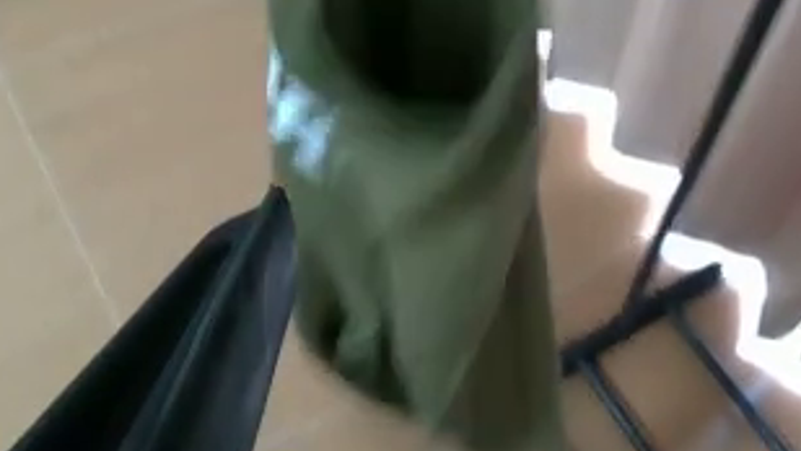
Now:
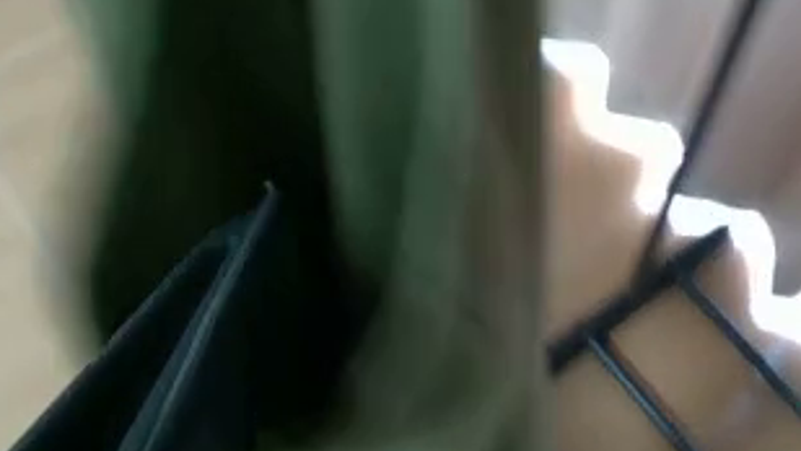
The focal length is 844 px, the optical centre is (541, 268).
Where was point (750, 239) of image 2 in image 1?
[742, 278]
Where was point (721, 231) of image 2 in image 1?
[714, 268]
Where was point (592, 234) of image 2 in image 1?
[593, 263]
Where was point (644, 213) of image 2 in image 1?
[641, 247]
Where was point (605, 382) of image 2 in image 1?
[589, 401]
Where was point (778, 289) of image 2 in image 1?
[764, 329]
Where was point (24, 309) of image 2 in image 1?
[49, 279]
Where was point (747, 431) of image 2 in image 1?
out of view
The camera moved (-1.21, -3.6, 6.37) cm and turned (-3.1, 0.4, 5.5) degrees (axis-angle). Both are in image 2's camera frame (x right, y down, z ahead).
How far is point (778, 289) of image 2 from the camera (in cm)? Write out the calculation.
Match in image 1: (764, 329)
Lens distortion: small
Corrected for the turn = (764, 329) rotated by (3.1, -0.4, -5.5) degrees = (760, 262)
Shift in y = 262 − 289 = -27 px
Pixels from centre = 262 − 268 = -6 px
Depth = (focal length × move down − pixels from centre × move ahead) / shift = (844 × (-3.6) − (-6) × 6.37) / (-27) = (-3038.4 − (-38.22)) / (-27) = -3000.18 / (-27) = 111.1 cm
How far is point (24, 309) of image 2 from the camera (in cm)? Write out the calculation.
Match in image 1: (49, 279)
Lens distortion: small
Corrected for the turn = (49, 279) rotated by (3.1, -0.4, -5.5) degrees = (43, 281)
Shift in y = 281 − 309 = -28 px
Pixels from centre = 281 − 268 = 13 px
Depth = (focal length × move down − pixels from centre × move ahead) / shift = (844 × (-3.6) − 13 × 6.37) / (-28) = (-3038.4 − 82.81) / (-28) = -3121.21 / (-28) = 111.5 cm
